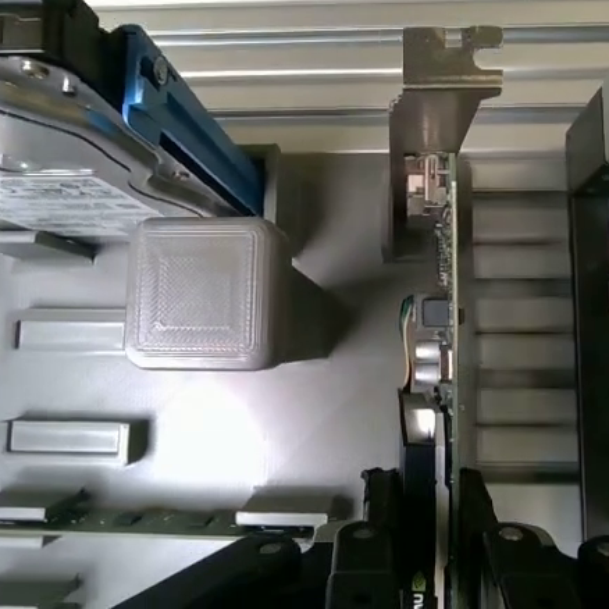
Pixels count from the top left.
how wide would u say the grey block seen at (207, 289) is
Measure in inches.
About 1.2 inches, judging by the image.

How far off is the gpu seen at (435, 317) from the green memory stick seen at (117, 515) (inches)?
The distance is about 6.6 inches.

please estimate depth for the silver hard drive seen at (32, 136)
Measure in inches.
Depth: 4.7 inches.

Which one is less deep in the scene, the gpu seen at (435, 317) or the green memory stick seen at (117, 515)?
Closer: the gpu

